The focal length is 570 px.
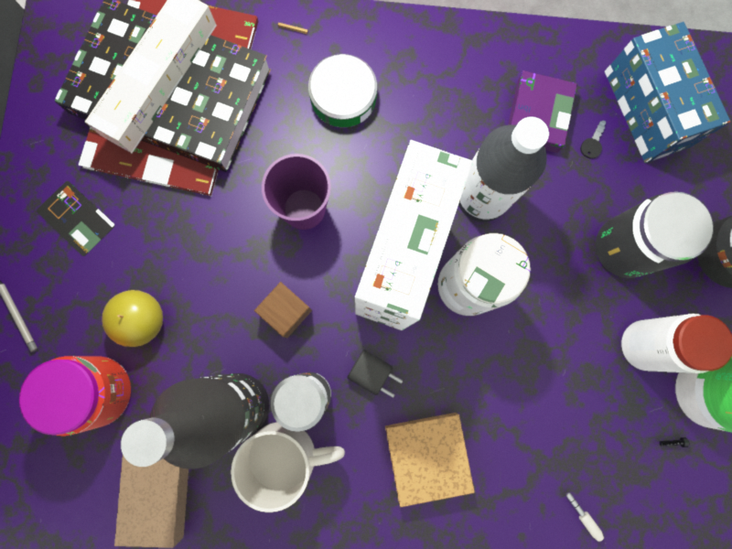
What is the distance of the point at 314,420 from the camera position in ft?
1.80

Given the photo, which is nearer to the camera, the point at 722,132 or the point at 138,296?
the point at 138,296

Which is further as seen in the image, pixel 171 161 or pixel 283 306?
pixel 171 161

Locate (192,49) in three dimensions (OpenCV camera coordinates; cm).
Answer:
(-20.5, -26.6, 67.6)

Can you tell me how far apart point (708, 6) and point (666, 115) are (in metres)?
1.26

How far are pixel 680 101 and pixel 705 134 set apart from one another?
5.8 centimetres

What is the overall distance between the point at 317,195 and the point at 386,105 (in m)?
0.15

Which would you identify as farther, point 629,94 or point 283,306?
point 629,94

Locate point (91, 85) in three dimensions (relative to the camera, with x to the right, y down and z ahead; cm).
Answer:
(-33.0, -22.7, 68.4)

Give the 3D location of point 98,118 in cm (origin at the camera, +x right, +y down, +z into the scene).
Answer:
(-29.8, -17.4, 63.6)

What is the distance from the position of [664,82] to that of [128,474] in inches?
29.60

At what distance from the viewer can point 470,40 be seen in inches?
29.53

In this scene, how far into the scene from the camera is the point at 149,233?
707 millimetres

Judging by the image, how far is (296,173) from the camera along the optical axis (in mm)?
666

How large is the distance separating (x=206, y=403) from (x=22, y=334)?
0.35 metres

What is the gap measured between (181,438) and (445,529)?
14.89 inches

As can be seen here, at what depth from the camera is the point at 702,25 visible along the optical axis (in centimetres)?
158.9

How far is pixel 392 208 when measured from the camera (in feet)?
1.67

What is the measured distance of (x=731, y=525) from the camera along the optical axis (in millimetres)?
668

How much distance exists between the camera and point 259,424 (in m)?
0.63

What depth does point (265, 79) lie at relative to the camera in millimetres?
724
